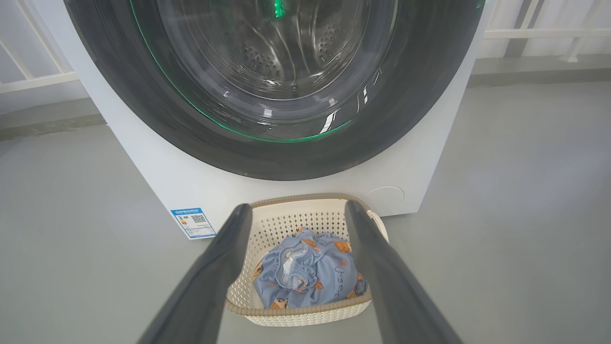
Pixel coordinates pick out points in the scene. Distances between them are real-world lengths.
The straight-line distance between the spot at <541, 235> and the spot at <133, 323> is 35.1 inches.
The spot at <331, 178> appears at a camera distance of 18.7 inches.
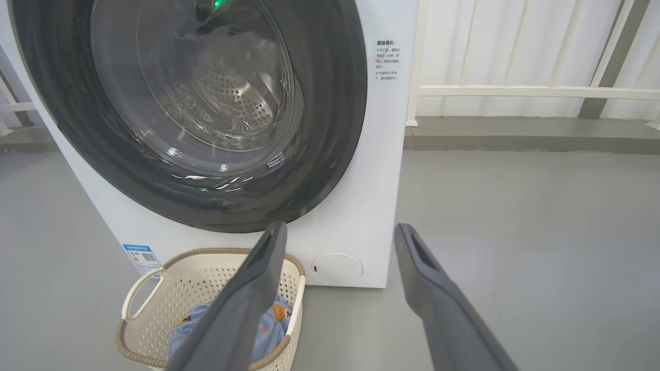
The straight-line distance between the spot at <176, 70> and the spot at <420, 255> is 18.4 inches.
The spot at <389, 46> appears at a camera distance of 12.7 inches.
